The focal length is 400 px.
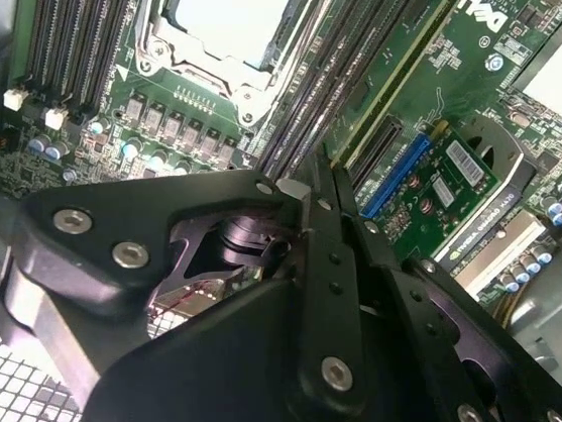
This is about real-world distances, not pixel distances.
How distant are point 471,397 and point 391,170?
0.161 m

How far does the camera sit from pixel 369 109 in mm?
164

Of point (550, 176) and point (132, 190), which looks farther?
point (550, 176)

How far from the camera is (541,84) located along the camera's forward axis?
0.179 meters

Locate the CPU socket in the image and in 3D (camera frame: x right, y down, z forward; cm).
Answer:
(231, 10), at (-2.2, -8.9, 17.5)

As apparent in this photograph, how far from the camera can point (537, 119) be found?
0.653ft

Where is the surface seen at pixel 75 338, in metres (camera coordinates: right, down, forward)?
(-0.034, 0.021, 0.067)

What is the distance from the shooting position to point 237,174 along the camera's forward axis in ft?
0.389

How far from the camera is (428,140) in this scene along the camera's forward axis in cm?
20.0

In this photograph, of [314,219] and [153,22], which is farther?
[153,22]

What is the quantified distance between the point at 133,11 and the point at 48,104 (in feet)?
0.208

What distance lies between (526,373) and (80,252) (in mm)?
100

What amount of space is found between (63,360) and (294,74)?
16.1cm

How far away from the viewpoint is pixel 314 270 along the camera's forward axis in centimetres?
8.9

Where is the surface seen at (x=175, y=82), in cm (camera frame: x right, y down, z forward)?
(-5.4, -6.5, 20.2)

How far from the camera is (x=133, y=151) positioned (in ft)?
0.716

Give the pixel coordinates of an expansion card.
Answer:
(453,166)

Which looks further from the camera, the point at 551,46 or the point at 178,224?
the point at 551,46

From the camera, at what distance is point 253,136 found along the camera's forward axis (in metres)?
0.215
